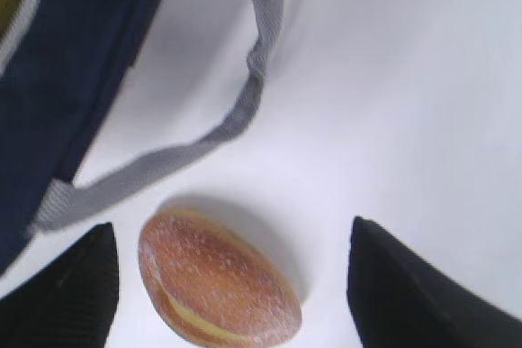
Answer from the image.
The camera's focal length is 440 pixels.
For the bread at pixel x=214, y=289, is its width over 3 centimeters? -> Yes
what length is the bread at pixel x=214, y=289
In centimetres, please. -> 10.8 centimeters
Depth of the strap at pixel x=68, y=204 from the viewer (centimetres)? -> 13.8 centimeters
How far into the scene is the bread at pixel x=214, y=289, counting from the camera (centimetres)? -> 24.8 centimeters
